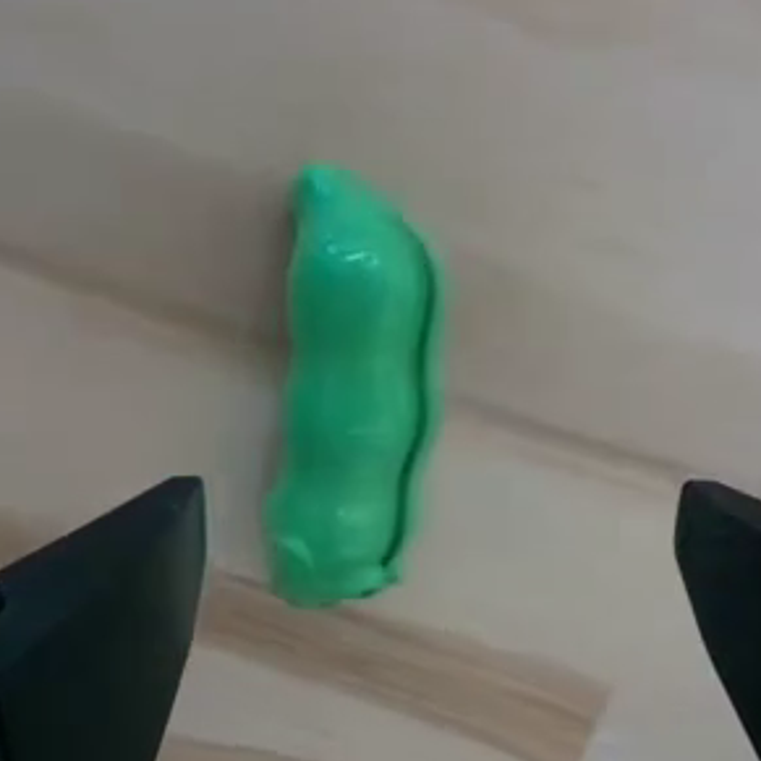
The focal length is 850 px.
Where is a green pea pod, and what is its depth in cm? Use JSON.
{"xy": [364, 383], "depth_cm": 17.3}
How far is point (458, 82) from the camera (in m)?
0.179
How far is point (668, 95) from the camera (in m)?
0.186
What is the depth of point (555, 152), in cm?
18.6
